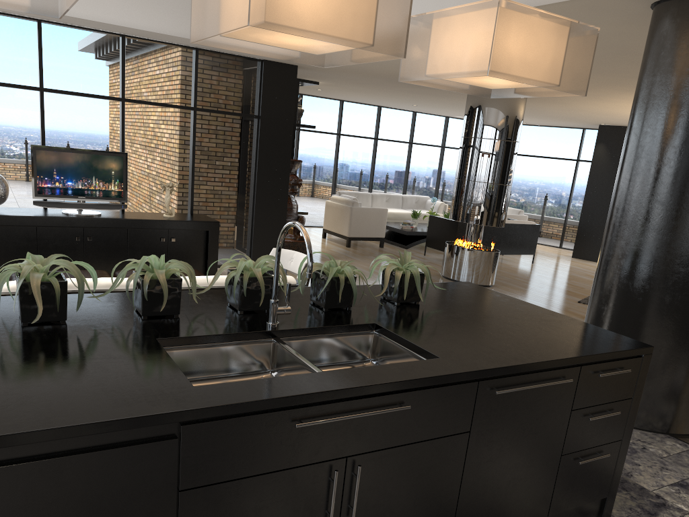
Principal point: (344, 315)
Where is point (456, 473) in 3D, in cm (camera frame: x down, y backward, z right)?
(56, -211, 40)

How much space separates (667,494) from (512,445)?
53.6 inches

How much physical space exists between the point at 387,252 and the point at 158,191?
4603mm

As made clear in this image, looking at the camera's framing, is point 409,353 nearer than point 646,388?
Yes

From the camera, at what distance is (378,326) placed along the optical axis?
7.97 feet

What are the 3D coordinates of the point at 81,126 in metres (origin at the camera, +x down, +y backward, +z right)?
(-2.18, -6.88, -3.05)

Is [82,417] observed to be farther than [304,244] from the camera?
No

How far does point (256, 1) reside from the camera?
163cm

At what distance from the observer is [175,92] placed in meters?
7.30

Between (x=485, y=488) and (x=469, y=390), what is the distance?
0.45m

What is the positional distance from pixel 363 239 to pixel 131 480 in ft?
32.2

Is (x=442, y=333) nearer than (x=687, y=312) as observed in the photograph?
Yes

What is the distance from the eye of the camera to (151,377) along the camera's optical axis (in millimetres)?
1676

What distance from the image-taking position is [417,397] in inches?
75.1

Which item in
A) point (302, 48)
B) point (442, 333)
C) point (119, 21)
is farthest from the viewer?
point (119, 21)

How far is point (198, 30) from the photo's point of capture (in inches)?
78.5

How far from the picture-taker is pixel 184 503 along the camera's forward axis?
5.18 feet

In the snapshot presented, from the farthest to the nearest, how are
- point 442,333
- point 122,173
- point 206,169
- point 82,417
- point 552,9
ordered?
point 206,169
point 122,173
point 552,9
point 442,333
point 82,417

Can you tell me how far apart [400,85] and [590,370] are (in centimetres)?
755

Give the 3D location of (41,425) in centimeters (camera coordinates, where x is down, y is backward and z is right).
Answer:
(25, -135, -69)

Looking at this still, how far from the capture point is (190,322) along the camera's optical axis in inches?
86.9

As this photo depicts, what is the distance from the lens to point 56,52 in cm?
655

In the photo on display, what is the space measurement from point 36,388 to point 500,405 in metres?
1.49
